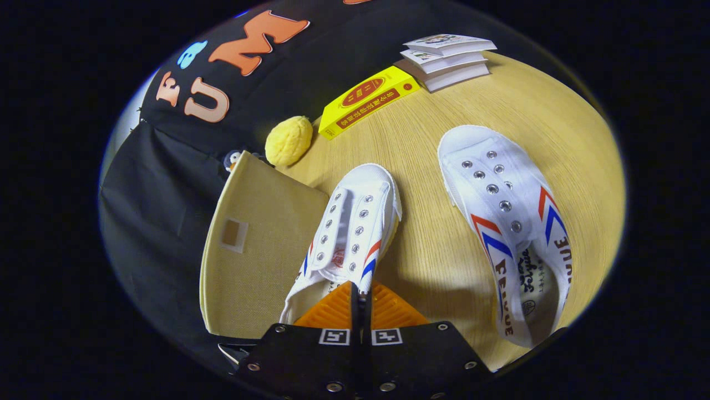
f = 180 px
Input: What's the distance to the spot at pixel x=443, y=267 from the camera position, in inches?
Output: around 5.8 inches
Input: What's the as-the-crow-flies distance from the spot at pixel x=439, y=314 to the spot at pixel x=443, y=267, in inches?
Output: around 2.1 inches
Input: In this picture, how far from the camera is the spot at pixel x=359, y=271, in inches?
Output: around 5.1 inches
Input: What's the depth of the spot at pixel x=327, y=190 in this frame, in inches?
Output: around 12.8 inches
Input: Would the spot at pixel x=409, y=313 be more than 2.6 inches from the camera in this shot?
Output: yes
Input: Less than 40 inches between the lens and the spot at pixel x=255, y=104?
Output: yes
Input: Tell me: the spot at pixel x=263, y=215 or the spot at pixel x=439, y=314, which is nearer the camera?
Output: the spot at pixel x=439, y=314
